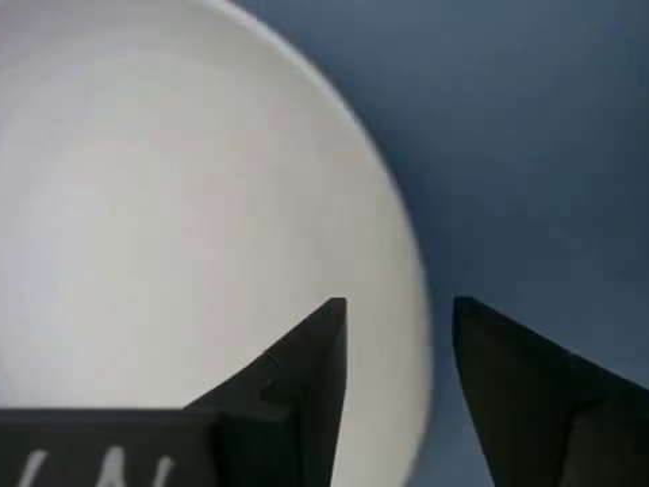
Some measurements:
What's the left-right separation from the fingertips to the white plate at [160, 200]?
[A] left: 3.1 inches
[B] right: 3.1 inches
A
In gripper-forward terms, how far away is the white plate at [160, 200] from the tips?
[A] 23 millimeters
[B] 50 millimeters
B
